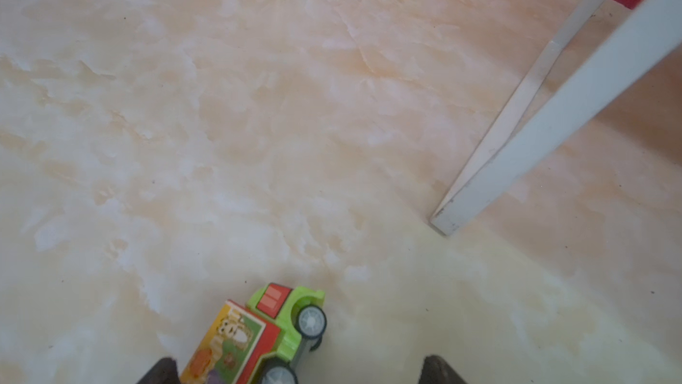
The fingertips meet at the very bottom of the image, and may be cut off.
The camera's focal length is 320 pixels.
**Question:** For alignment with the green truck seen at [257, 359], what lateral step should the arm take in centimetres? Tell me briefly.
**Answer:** Something like 1.4cm to the left.

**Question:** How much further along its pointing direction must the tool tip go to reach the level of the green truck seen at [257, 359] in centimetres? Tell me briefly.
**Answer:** 1.1cm or so.

